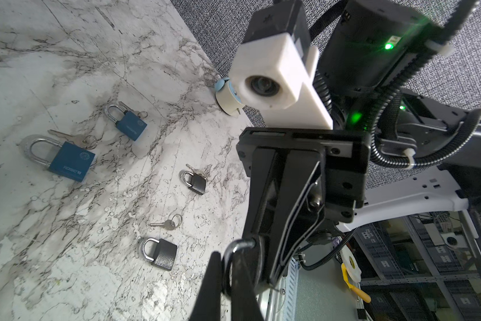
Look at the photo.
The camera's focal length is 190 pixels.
[request] To push the marble toward the black padlock located at [162, 259], which side of the marble does my hand go on, left or right, from the camera's view?
[reply] left
[request] Two claims: the black padlock located at [162, 259] is to the left of the marble, or the black padlock located at [162, 259] is to the right of the marble, from the camera's view. Which direction appears in the true claim: left or right?
[reply] right
[request] If each half of the frame held a separate inventory, which half's inventory, right or left, would contain the silver key located at [86, 142]?
[reply] left
[request] Which of the silver key located at [86, 142] or the marble sits with a smaller gap to the image's upper border?
[reply] the marble
[request] Which side of the photo, bottom or top, should a crop start from so that the marble disappears before the blue padlock located at [70, 164]?
[reply] top
